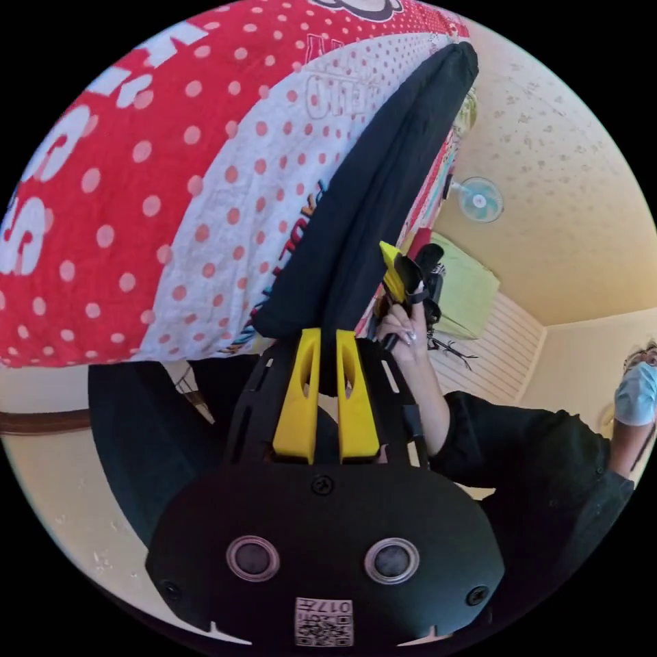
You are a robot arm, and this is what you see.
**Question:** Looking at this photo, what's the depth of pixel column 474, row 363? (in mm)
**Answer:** Approx. 2022 millimeters

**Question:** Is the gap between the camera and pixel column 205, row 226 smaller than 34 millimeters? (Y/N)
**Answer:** N

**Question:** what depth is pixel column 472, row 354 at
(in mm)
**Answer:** Approx. 2025 millimeters

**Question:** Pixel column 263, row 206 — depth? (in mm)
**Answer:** Approx. 84 millimeters

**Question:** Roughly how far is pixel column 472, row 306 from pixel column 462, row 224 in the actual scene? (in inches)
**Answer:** Approx. 35.9 inches

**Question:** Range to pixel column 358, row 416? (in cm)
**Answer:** Approx. 7.2 centimeters

